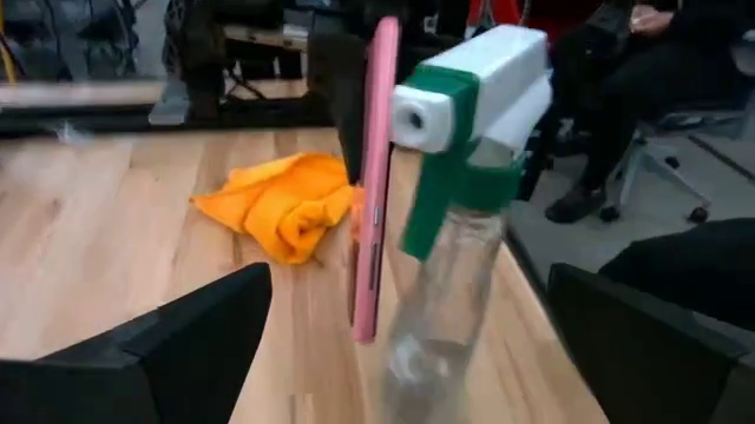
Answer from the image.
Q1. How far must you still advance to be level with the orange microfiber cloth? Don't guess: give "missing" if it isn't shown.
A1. 27.8 cm

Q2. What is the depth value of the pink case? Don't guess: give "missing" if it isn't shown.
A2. 16.6 cm

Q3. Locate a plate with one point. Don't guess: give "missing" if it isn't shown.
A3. missing

